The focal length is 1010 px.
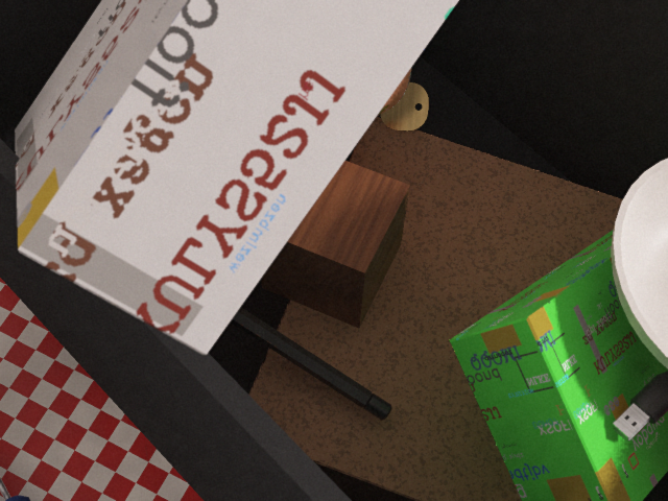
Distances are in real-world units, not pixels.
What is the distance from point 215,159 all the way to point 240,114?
1.4cm

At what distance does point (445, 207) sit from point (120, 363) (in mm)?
202

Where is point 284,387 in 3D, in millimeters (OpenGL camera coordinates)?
(-24, -67, -495)

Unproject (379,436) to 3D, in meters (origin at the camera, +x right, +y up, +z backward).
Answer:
(0.022, -0.090, -0.487)

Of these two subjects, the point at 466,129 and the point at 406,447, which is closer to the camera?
the point at 406,447

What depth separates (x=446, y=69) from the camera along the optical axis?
648 mm

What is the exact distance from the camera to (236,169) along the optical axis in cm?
28.4

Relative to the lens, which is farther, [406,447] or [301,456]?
[406,447]

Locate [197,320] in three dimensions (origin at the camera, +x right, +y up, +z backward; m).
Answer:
(-0.040, -0.021, -0.295)

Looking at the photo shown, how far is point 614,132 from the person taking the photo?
0.563 m

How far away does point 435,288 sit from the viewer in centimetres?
52.4

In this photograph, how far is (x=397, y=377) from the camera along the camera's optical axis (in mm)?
501

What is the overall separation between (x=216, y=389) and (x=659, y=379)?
17.9cm

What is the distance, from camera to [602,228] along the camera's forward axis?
1.791 feet

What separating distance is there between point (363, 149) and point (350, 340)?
114 millimetres

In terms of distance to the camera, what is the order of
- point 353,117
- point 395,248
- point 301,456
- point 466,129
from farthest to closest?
point 466,129, point 395,248, point 301,456, point 353,117

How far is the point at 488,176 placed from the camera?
557 millimetres

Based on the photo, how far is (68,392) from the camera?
54.8cm

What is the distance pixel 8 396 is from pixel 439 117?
30.7 centimetres

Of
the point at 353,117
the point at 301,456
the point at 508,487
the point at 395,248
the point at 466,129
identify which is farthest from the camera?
the point at 466,129

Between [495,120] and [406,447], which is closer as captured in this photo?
[406,447]

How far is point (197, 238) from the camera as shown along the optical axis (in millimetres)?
287

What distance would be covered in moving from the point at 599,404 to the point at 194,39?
8.78 inches
